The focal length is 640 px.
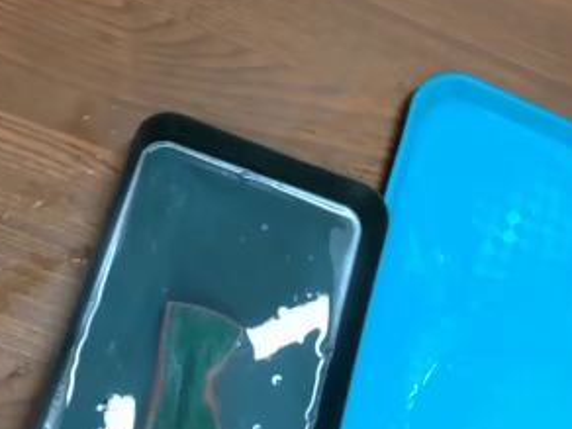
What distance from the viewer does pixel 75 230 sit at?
43.1 centimetres

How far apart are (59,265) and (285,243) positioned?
0.518 ft

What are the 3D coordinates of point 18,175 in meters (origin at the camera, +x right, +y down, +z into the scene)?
(-0.184, -0.027, 0.431)

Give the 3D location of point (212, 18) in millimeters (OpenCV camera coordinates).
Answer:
(-59, -154, 513)

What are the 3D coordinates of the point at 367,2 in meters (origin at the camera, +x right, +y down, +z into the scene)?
(0.069, -0.180, 0.563)

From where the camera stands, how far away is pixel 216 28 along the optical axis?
0.512 meters

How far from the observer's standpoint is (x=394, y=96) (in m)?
0.542

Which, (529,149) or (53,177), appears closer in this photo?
(53,177)

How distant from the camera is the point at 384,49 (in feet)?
1.814

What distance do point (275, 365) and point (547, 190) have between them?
0.941 feet

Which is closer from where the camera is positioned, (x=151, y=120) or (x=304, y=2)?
(x=151, y=120)

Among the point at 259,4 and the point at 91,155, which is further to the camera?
the point at 259,4

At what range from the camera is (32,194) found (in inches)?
16.91

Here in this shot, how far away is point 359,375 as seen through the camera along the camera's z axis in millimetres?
458

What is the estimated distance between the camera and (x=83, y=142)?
45.1 cm

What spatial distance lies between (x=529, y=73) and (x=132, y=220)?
1.255ft

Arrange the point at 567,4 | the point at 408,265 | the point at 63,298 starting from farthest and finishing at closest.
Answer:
the point at 567,4 → the point at 408,265 → the point at 63,298

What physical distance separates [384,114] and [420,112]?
2.9cm

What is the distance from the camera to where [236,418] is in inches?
16.41

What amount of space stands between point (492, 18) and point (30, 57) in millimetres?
401

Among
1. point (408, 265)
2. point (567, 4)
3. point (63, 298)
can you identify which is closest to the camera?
point (63, 298)

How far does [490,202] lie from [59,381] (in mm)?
362

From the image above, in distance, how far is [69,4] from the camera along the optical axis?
1.577 feet
